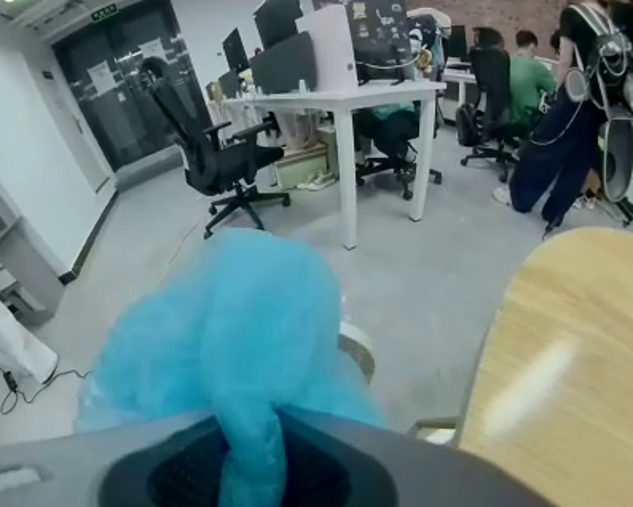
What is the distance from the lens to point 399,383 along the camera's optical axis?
2.562 feet

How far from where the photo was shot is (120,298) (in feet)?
3.808

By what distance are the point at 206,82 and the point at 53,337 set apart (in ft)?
12.793

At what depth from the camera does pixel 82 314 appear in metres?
1.060

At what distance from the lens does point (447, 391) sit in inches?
29.32

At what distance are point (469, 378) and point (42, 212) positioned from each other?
2.887 meters

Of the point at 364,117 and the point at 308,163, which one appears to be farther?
the point at 308,163

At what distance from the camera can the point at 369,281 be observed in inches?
45.53

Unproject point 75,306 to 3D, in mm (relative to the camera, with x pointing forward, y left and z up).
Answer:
(1116, 1663, -339)

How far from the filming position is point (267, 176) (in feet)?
7.424

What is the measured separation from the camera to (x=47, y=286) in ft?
3.535

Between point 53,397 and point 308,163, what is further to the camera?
point 308,163

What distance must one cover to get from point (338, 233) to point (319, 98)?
0.751 metres

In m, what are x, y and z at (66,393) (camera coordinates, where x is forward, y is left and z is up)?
(0.651, 1.211, -0.685)

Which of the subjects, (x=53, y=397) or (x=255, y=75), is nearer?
(x=53, y=397)

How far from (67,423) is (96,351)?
413 millimetres

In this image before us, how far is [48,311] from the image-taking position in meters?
1.026

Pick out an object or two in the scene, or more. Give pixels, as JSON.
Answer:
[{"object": "blue trash", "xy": [217, 346]}]
